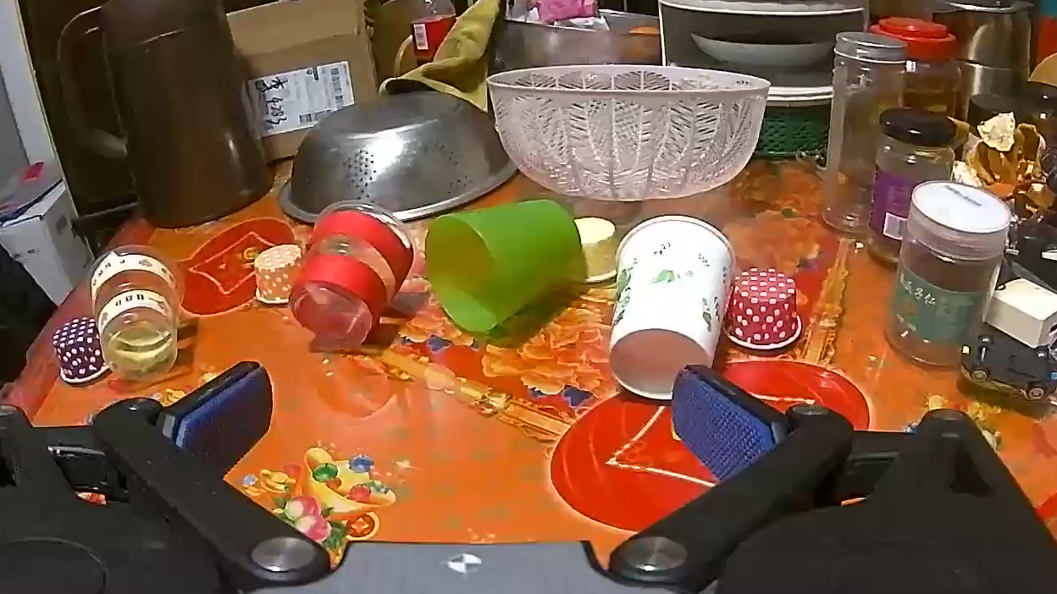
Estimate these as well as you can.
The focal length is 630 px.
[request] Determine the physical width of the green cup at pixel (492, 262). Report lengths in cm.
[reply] 6.4 cm
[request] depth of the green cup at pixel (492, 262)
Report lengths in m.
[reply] 0.349 m
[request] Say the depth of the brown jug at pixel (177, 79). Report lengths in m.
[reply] 0.578 m
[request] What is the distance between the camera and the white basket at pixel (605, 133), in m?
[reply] 0.441 m
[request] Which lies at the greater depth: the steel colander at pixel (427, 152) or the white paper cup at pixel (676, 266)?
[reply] the steel colander
